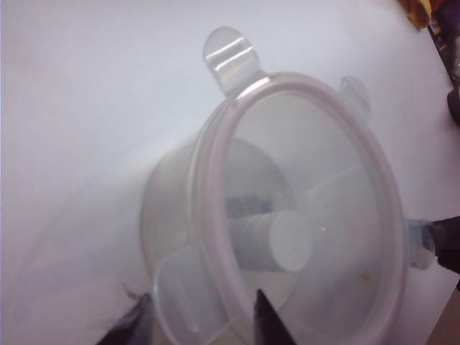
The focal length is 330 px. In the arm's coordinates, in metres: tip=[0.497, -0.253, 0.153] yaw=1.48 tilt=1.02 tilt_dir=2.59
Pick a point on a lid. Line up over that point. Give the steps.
Lid: pixel (296, 215)
Where the gripper would land: (178, 302)
Offset right in the image ≈ 0.078 m
Offset up in the image ≈ 0.045 m
Image right, in the arm's axes = (cos(yaw), sin(yaw)) = (cos(1.48), sin(1.48)) = (0.091, 0.996)
Image up, in the arm's axes = (-sin(yaw), cos(yaw)) = (-0.996, 0.091)
Move = offset right × image right + offset up × image up = 0.078 × (0.091, 0.996) + 0.045 × (-0.996, 0.091) = (-0.038, 0.082) m
New position = tip + move = (0.497, -0.253) + (-0.038, 0.082) = (0.459, -0.171) m
Length of the move = √((-0.038)² + 0.082²) = 0.090 m
Already lined up (within 0.02 m)? 0.090 ≥ 0.02, so no
